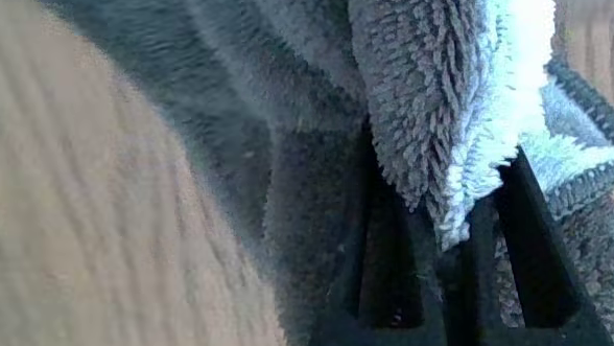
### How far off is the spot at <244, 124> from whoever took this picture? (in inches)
Roughly 6.0 inches

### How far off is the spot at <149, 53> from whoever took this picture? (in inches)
Roughly 6.0 inches

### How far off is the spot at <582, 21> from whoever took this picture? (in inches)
Roughly 5.6 inches

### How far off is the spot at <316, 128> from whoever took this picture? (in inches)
Roughly 5.2 inches

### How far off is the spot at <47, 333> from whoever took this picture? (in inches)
Roughly 7.3 inches

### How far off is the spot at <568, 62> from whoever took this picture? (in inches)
Roughly 5.8 inches

